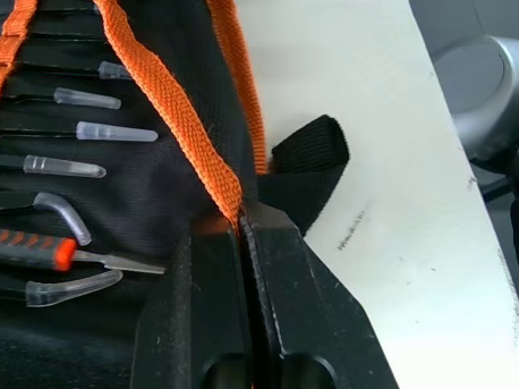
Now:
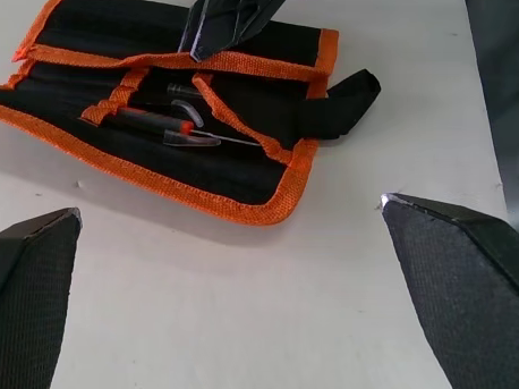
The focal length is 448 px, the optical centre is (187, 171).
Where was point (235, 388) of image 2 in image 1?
out of view
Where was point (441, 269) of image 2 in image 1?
on the gripper
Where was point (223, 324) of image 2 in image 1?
out of view
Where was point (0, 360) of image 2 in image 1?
on the gripper
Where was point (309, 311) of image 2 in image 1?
out of view
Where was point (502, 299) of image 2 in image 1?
on the gripper
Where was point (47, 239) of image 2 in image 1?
on the gripper
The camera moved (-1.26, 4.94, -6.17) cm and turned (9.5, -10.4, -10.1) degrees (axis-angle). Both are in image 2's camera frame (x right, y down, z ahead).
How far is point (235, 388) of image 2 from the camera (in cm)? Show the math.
In image 1: out of view, so can't triangulate
Depth by eye: about 11.8 cm
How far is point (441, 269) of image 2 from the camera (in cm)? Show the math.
In image 1: it moves with the camera, so can't triangulate
Depth by eye: about 7.8 cm
